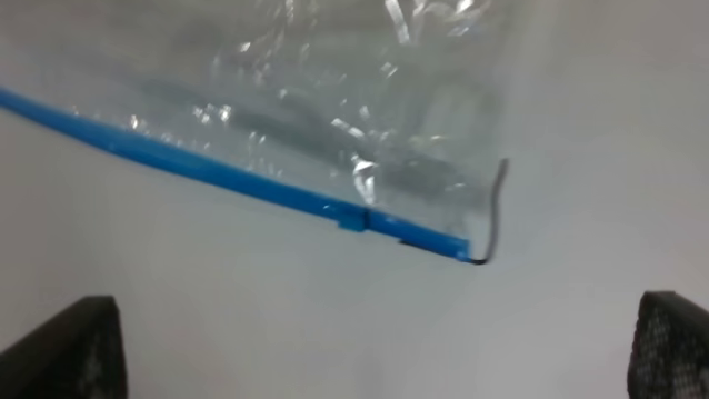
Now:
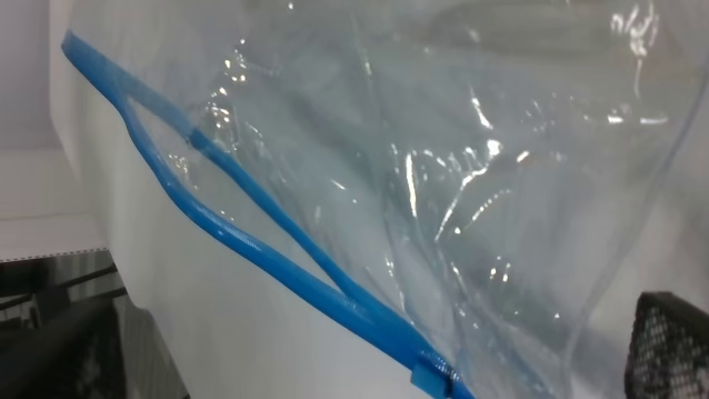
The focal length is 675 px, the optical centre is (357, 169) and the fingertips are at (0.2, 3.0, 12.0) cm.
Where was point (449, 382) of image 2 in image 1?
[366, 217]
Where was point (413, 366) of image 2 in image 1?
[338, 217]
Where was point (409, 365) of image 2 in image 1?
[335, 217]
